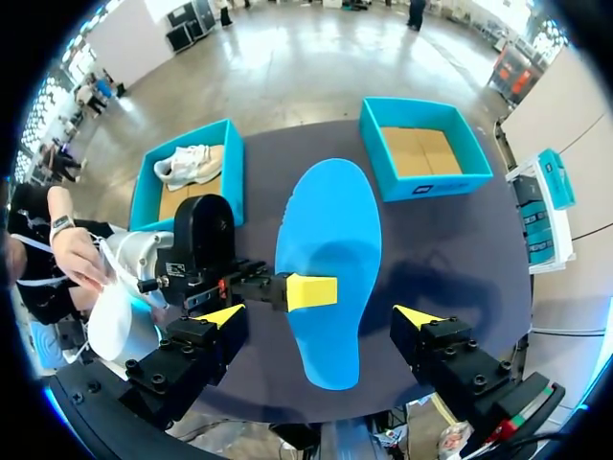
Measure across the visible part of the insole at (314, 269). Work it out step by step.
True span ≈ 8.5 cm
Opposite edges: (274, 262), (375, 281)
Apparent span = √((375 − 274)² + (281 − 262)²) = 103 px
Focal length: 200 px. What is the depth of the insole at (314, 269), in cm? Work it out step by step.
Distance = focal length × true span / apparent span = 200 × 8.5 / 103 = 16.5 cm
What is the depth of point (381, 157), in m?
0.493
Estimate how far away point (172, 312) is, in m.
0.497
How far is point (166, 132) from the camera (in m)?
1.639
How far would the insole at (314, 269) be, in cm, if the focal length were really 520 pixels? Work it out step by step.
Distance = focal length × true span / apparent span = 520 × 8.5 / 103 = 42.9 cm
